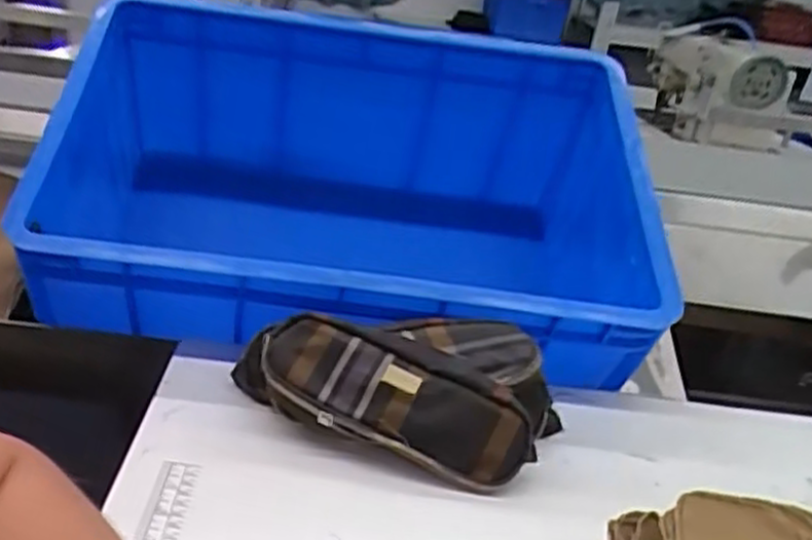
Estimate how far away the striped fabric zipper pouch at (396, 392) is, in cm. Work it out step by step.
Endpoints: (283, 323), (556, 434)
Actual span ~ 20.8 cm
Apparent span = sqrt((556 - 283)**2 + (434 - 323)**2) = 295 px
Focal length ~ 800 px
Depth = focal length * actual span / apparent span = 800 * 20.8 / 295 = 56.4 cm
